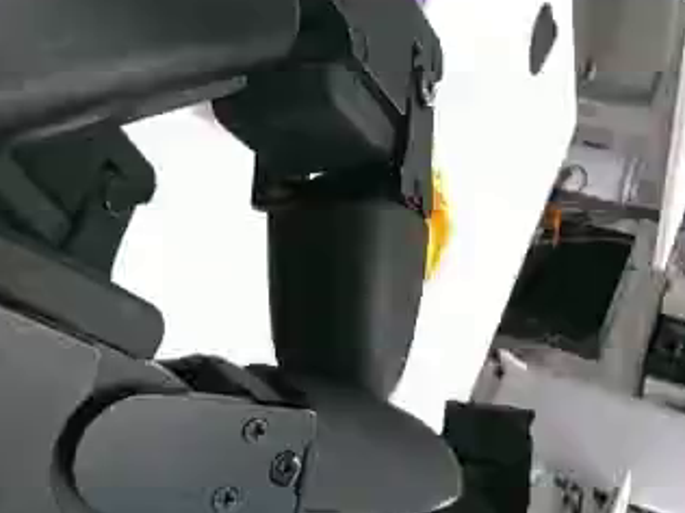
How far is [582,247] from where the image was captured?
8.785 feet

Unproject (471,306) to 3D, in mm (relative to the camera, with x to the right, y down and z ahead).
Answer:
(113, 45, 759)

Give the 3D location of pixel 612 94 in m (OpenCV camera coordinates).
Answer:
(0.422, -0.255, 1.360)

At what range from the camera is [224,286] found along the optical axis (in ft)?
1.223

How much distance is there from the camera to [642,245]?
101.87 inches

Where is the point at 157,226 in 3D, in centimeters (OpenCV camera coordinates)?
(-7.0, -1.1, 31.9)

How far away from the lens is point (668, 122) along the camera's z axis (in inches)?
50.24

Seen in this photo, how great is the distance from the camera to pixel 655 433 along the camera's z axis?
115.67 inches

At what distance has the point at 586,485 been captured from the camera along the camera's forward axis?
9.882 feet

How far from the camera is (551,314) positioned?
266.2cm

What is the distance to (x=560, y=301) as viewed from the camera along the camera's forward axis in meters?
2.659

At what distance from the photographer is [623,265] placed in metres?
2.606
